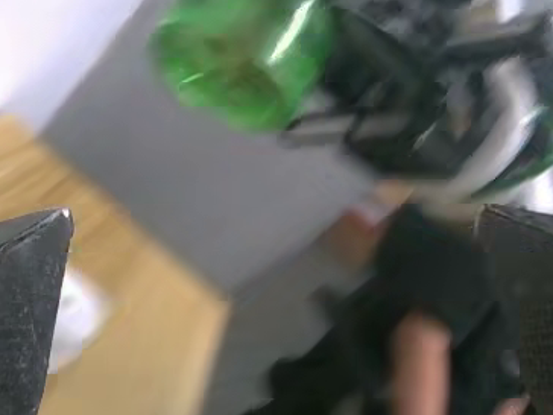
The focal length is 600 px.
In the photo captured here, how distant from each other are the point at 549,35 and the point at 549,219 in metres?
0.14

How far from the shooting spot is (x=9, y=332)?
73 mm

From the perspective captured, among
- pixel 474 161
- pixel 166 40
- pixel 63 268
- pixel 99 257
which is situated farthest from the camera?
pixel 99 257

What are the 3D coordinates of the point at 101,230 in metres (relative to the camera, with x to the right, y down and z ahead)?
(-0.153, 0.020, 0.519)

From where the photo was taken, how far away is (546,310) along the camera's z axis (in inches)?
3.49

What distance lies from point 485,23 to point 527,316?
6.26 inches

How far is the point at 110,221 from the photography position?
54.2 cm

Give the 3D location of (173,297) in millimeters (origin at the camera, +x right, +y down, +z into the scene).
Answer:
(-95, 82, 558)

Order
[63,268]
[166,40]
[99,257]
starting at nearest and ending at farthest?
[63,268] < [166,40] < [99,257]

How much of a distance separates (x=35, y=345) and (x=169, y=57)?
12.2cm

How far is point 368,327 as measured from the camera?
0.92 m

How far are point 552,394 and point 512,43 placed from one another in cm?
15.6

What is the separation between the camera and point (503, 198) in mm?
278

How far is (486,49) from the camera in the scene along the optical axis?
21.7cm

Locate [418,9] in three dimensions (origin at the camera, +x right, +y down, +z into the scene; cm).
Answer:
(5.3, -7.4, 22.5)

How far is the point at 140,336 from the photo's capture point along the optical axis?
18.12 inches

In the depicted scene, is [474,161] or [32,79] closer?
[474,161]

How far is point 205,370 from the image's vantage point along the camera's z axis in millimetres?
528

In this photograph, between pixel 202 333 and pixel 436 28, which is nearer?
pixel 436 28

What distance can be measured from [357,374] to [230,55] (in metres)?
0.83

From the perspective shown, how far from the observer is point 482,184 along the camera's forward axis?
0.24 m
